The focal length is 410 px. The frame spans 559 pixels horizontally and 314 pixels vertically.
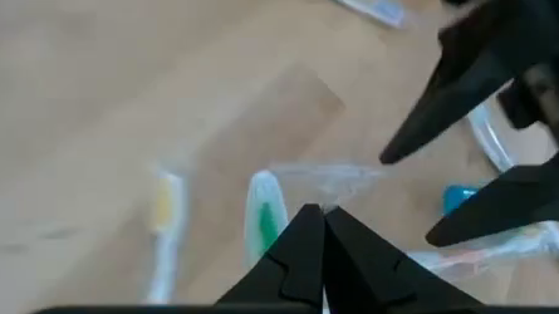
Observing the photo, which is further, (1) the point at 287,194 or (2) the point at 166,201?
(1) the point at 287,194

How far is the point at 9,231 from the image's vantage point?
17.8 centimetres

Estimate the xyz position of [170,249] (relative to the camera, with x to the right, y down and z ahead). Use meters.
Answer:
(-0.055, 0.046, 0.206)

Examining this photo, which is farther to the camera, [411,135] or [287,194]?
[287,194]

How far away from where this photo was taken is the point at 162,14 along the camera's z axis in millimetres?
258

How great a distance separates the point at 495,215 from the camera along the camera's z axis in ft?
0.52

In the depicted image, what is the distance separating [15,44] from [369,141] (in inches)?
8.88

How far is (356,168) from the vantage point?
0.28m

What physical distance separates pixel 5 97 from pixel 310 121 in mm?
175

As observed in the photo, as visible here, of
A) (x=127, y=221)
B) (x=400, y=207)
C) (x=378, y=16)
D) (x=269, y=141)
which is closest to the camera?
(x=127, y=221)

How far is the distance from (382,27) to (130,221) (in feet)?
0.88

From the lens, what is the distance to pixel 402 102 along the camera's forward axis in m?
0.33

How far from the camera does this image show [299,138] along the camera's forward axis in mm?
268

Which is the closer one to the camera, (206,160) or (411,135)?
(411,135)

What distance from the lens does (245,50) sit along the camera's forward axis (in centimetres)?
27.6

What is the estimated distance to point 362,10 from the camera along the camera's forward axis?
1.148 feet

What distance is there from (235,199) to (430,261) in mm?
142

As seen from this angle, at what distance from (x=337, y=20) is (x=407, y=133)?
0.20 metres

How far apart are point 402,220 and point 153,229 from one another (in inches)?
6.53

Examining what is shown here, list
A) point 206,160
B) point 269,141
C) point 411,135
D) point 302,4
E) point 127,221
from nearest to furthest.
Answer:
point 411,135 < point 127,221 < point 206,160 < point 269,141 < point 302,4

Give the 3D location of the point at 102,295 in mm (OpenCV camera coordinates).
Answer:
(-80, 63, 185)

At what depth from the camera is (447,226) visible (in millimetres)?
165

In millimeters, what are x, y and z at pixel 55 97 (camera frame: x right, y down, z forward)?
(-115, -31, 209)
